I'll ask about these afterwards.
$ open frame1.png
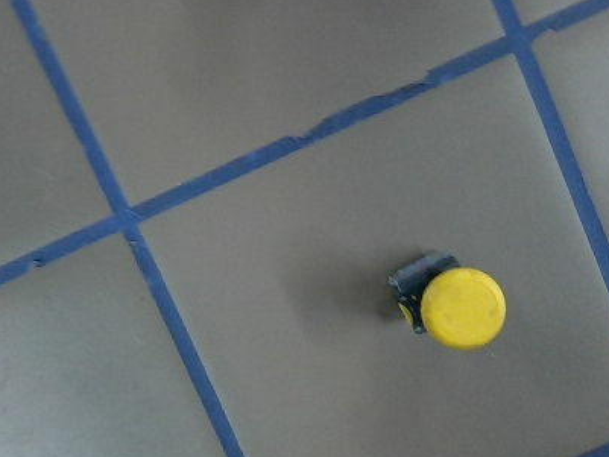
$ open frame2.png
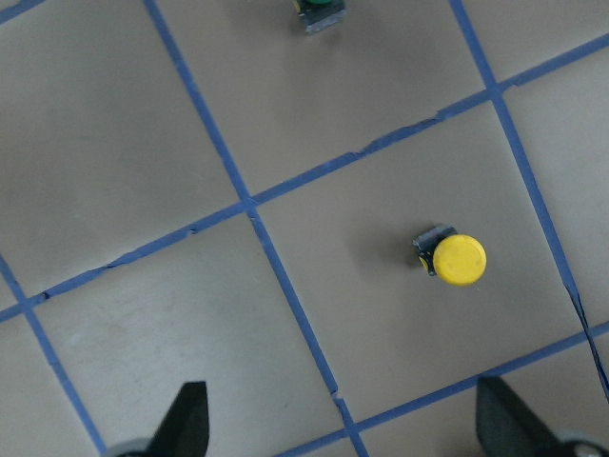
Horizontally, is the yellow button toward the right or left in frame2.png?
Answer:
Right.
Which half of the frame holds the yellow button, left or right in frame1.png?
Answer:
Right.
